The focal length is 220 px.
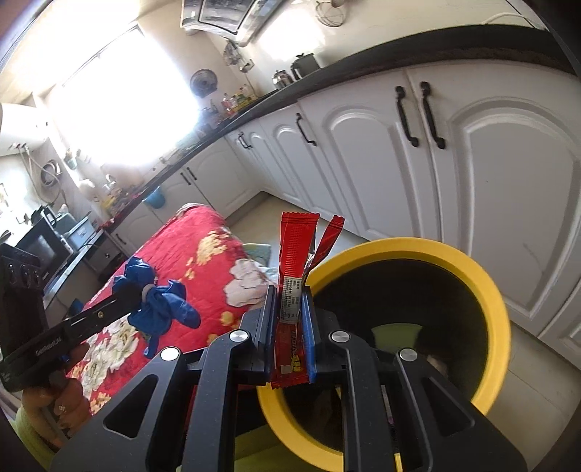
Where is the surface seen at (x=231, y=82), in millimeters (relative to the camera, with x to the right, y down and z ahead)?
(-600, -1636, 1871)

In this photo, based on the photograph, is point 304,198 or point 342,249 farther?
point 304,198

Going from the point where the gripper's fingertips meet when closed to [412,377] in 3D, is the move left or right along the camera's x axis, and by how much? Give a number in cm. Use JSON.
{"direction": "right", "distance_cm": 4.0}

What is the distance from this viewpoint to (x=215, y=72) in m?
1.77

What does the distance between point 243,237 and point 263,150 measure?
70.3cm

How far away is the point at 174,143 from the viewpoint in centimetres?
190.3

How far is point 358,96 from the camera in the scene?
1.311ft

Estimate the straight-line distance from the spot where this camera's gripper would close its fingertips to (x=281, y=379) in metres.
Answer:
0.05

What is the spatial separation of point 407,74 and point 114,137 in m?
2.52

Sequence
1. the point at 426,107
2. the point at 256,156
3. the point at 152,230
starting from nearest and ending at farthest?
the point at 426,107, the point at 256,156, the point at 152,230

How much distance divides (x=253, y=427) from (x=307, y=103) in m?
0.73

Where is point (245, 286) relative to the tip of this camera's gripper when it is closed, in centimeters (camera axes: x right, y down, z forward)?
(-5.5, 2.3, 13.9)

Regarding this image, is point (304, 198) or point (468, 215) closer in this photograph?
point (468, 215)

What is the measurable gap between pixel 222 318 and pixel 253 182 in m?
1.73

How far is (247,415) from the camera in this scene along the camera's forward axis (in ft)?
0.71

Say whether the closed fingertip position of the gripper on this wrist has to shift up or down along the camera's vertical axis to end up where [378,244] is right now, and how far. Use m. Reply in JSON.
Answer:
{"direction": "up", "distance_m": 0.028}

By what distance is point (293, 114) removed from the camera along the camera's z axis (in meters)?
0.67

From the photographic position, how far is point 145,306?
14.2 centimetres

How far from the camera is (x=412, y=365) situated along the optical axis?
0.06 m

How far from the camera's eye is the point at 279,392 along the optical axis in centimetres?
19.9

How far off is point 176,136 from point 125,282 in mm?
2288

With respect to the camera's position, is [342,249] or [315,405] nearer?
[315,405]

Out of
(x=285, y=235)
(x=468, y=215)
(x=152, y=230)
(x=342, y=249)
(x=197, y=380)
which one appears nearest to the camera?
(x=197, y=380)

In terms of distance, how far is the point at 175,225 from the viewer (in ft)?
2.10

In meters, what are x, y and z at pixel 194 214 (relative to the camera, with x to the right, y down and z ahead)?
(-0.268, -0.068, 0.588)

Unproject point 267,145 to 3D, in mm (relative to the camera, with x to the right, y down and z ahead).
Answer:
(-107, -477, 1065)

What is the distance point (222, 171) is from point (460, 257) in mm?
1782
